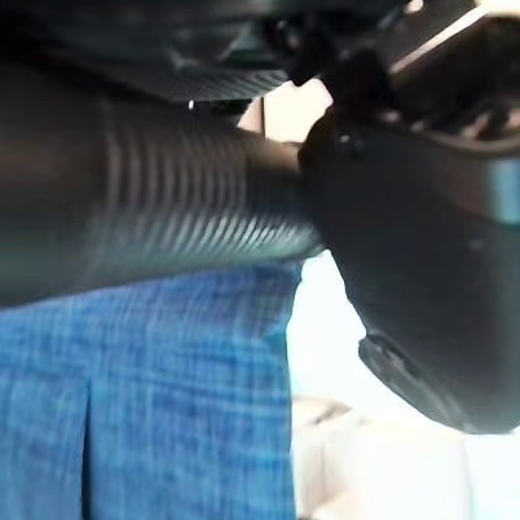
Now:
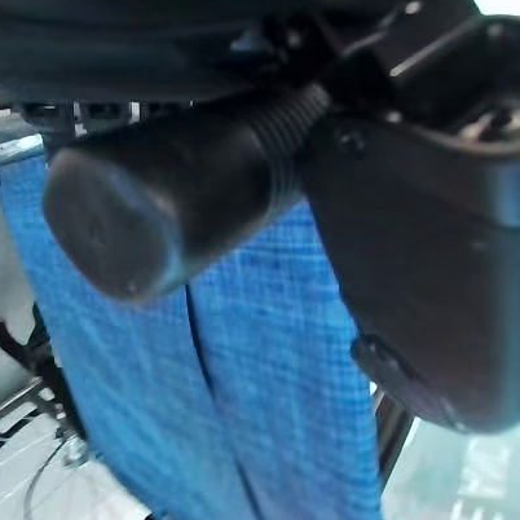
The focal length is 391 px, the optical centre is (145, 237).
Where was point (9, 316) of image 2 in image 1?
out of view
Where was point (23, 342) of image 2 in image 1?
out of view
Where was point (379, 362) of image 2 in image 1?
on the gripper
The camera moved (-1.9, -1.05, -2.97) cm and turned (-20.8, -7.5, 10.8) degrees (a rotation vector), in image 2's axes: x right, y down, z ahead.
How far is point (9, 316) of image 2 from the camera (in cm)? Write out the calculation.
Same point in image 1: out of view, so can't triangulate
Depth ≈ 68.9 cm
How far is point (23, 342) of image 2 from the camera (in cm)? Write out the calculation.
Same point in image 1: out of view, so can't triangulate
Depth ≈ 70.6 cm
